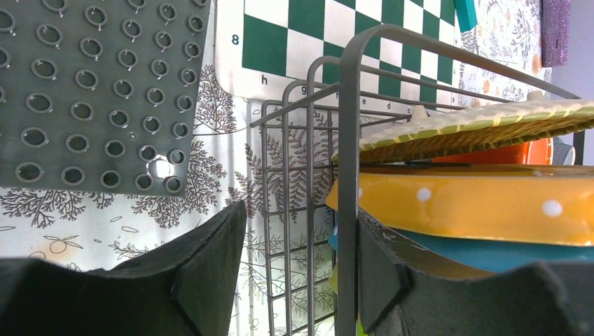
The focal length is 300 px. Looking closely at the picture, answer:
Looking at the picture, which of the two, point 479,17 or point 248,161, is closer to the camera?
point 248,161

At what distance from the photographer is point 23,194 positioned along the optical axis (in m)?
0.145

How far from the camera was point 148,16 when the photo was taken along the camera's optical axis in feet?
0.537

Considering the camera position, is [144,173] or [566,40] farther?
[566,40]

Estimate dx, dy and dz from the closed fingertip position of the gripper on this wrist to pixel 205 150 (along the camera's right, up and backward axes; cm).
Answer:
(-5.9, 3.3, -4.8)

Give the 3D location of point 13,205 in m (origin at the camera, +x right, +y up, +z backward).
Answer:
(-0.136, -0.016, -0.143)

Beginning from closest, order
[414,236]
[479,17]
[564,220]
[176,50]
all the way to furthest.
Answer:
[564,220] < [414,236] < [176,50] < [479,17]

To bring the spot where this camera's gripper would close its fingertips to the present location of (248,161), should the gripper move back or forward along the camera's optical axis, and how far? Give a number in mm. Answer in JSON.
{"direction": "forward", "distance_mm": 68}

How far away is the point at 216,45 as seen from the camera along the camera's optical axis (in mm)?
195

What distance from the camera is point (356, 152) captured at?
116mm

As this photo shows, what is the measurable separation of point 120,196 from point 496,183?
0.627 feet

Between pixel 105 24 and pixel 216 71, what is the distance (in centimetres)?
6.4

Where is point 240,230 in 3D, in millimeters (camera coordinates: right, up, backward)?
(-27, -27, -139)

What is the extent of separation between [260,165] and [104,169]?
0.327 ft

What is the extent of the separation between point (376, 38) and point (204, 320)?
28.6 cm

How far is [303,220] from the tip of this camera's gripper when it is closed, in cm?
10.4

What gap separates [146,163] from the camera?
167mm

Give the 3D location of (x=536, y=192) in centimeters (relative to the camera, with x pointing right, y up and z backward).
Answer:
(9.8, -0.9, -12.3)

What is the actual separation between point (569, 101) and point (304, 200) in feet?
0.571

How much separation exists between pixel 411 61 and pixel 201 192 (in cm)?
26.5

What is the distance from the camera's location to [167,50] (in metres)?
0.171

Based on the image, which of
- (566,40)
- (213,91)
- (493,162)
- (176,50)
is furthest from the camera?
(566,40)

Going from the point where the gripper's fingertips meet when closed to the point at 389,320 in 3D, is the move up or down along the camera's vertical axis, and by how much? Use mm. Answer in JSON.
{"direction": "down", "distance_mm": 21}

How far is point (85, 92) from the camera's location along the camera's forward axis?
0.148 metres

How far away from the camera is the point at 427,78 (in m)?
0.350

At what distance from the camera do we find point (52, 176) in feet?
0.464

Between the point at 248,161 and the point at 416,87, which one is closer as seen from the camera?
the point at 248,161
